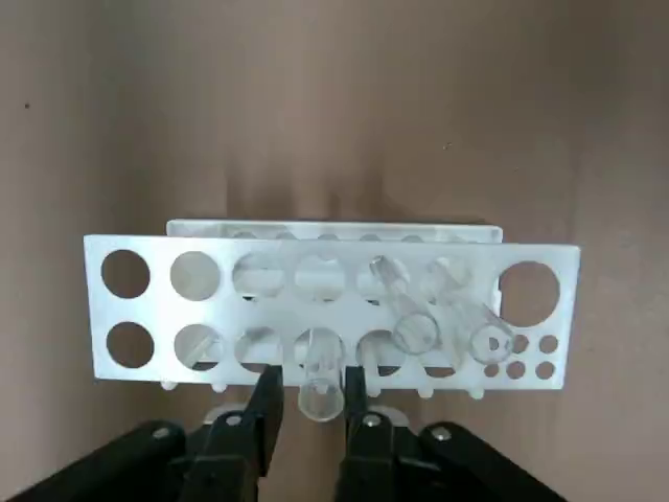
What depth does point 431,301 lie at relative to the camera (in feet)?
0.60

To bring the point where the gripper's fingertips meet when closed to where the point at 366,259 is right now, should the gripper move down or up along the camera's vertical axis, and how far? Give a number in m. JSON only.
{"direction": "up", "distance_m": 0.049}

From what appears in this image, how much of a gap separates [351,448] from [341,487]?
0.89 inches

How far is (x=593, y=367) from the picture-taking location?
0.951 feet

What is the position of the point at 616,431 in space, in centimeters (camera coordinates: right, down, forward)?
(20.8, 13.0, 29.8)

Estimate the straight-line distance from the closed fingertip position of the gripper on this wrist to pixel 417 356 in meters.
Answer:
0.06

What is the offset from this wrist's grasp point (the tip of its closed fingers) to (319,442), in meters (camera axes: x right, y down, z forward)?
(-0.004, 0.089, 0.147)

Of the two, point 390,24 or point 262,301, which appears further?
point 390,24

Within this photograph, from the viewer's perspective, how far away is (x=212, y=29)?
25.4 cm

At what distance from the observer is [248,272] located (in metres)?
0.19

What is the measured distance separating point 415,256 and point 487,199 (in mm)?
119

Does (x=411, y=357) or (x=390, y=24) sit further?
(x=390, y=24)

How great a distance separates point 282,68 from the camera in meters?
0.26

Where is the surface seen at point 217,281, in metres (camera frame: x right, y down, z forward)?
(-0.054, 0.012, 0.186)

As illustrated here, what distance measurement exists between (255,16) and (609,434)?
1.257ft

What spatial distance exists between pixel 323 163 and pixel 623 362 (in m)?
0.26

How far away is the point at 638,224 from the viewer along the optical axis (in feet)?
0.89

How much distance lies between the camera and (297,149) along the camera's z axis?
0.27m

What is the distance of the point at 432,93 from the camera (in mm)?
259

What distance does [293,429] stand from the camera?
0.987 ft

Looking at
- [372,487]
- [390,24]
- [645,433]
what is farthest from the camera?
[645,433]

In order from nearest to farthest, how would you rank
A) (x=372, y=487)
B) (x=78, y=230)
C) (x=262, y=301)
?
(x=372, y=487) < (x=262, y=301) < (x=78, y=230)

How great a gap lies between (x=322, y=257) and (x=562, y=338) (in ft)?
0.38

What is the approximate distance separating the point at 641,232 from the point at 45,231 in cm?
40.8

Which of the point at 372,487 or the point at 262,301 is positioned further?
the point at 262,301

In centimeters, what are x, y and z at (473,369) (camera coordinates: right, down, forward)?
(6.3, 5.2, 18.7)

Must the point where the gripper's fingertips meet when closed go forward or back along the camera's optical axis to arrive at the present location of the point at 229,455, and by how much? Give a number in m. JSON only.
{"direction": "back", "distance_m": 0.066}
